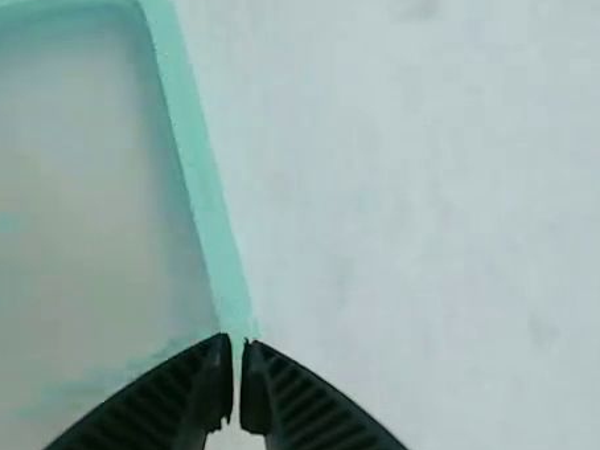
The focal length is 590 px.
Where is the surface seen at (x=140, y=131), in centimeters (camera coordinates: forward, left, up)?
(19.6, 5.2, 3.1)

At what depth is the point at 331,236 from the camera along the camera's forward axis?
0.646 feet

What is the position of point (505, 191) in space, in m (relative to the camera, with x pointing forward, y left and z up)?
(0.203, -0.068, 0.011)

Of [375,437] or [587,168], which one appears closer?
[375,437]

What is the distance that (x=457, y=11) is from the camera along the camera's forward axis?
0.210 m

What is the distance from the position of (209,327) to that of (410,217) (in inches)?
2.96

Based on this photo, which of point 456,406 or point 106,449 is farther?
point 456,406

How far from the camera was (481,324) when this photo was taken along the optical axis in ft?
0.645

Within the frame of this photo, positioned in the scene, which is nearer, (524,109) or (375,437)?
(375,437)

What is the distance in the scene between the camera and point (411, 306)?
0.196 metres

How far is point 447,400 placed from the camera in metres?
0.193

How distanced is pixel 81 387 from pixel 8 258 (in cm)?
4.7

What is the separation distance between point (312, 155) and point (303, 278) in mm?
41

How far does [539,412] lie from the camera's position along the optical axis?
19.4 centimetres

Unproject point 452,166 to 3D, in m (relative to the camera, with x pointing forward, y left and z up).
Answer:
(0.203, -0.051, 0.019)

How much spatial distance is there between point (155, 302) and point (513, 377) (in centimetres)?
11.8

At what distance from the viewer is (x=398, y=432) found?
19.0cm

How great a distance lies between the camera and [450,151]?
0.203m

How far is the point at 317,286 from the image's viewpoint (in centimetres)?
19.5

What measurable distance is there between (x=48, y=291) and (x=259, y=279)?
0.068 m
